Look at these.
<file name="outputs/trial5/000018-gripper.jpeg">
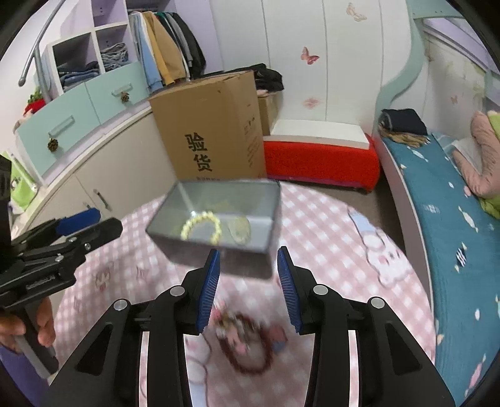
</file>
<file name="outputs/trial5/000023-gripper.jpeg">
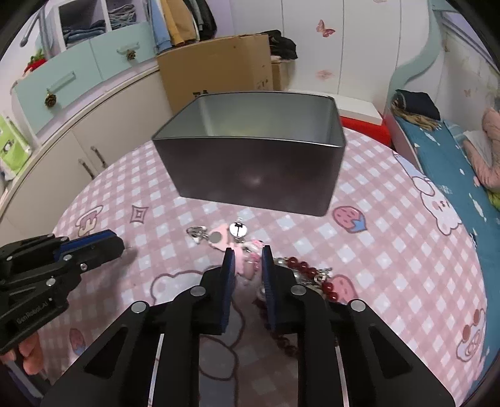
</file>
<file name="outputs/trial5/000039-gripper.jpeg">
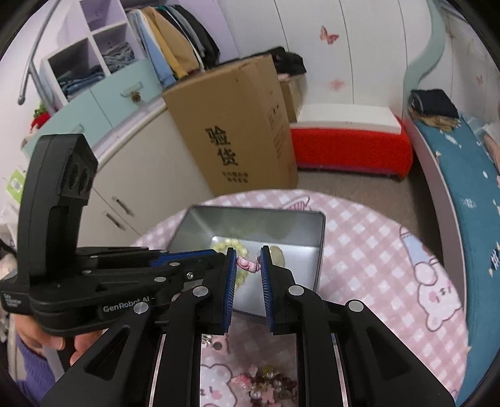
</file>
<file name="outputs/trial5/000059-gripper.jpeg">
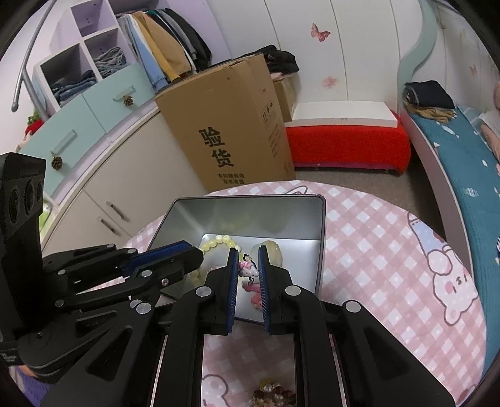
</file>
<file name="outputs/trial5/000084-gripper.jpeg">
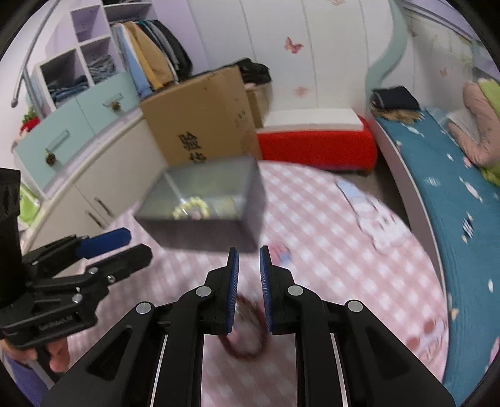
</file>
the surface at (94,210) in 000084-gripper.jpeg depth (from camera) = 0.627 m
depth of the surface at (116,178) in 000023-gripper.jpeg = 0.227 m
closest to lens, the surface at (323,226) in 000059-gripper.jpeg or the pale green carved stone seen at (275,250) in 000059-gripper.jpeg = The surface at (323,226) in 000059-gripper.jpeg
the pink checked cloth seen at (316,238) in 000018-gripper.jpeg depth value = 0.240 m
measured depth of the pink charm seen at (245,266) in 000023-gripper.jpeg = 0.134 m
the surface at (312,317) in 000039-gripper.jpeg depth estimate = 0.062 m
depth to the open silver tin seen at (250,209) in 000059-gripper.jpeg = 0.170 m
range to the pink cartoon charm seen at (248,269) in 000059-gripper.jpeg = 0.127 m
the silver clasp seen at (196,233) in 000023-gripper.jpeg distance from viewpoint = 0.153 m
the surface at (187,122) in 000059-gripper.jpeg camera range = 0.773 m
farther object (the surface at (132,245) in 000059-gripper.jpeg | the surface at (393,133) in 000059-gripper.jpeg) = The surface at (393,133) in 000059-gripper.jpeg
